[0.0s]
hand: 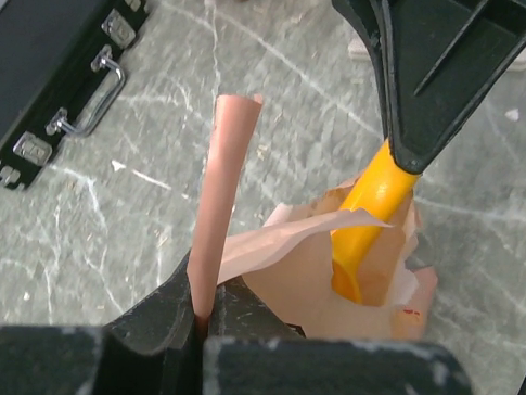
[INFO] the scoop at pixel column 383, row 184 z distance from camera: 0.21 meters
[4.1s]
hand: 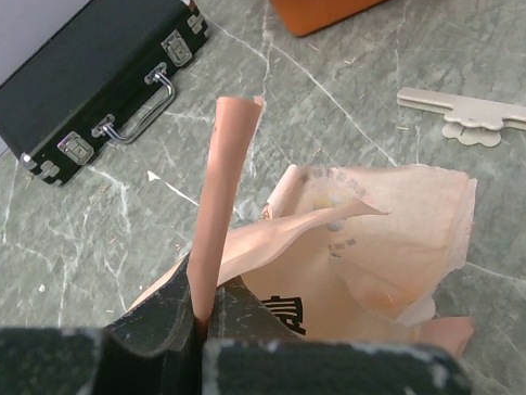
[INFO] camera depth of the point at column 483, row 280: 0.32 meters
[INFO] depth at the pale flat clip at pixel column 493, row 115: 0.37 meters
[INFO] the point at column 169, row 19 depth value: 0.53 meters
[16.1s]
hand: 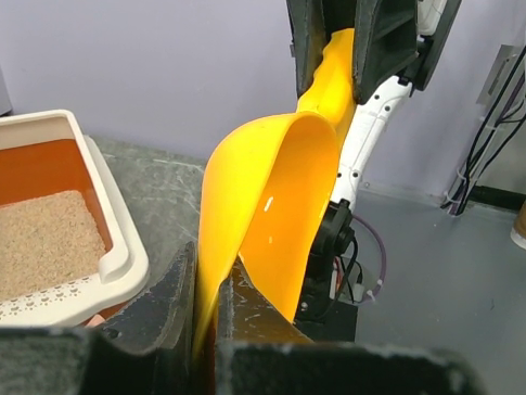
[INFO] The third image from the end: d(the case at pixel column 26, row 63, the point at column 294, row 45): 0.33 meters
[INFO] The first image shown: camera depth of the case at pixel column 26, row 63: 0.51 meters
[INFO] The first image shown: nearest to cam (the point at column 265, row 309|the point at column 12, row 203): the point at column 265, row 309
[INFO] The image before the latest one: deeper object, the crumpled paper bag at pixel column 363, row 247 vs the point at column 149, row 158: the point at column 149, row 158
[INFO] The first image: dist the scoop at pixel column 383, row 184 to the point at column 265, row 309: 0.13 meters
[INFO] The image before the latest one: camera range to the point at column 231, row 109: 0.08 meters
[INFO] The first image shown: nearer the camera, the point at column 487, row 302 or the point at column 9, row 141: the point at column 487, row 302
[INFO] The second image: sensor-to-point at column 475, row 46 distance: 0.43 meters
